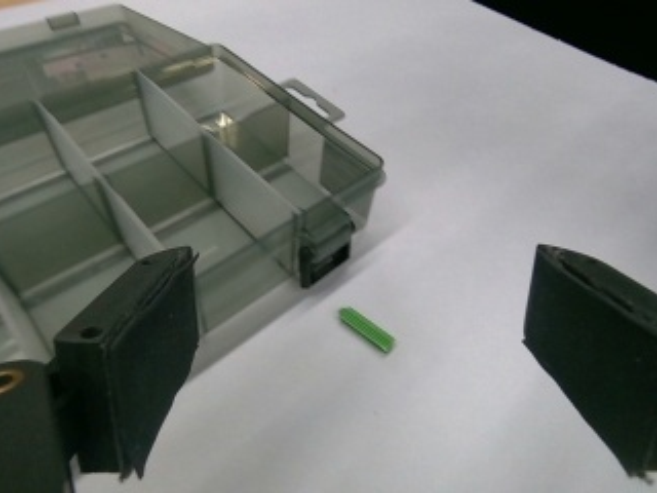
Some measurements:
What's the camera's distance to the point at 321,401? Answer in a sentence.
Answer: The point at 321,401 sits about 16.5 cm away.
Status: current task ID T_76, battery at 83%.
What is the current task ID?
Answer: The current task ID is T_76.
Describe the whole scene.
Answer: A see-through grey box with divided compartments sits on a white surface at the left. A small green ridged piece lies on the surface near the box's corner. Two black gripper fingers reach in from the left and right sides.
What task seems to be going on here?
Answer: The gripper seems to be getting ready to pick up the small green piece.
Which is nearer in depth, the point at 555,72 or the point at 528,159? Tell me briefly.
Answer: The point at 528,159, by the look of it.
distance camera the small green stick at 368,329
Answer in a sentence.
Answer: It's about 18.2 cm away.
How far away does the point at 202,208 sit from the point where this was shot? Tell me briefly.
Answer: Looks like 21.8 cm.
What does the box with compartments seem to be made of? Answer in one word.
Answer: Plastic
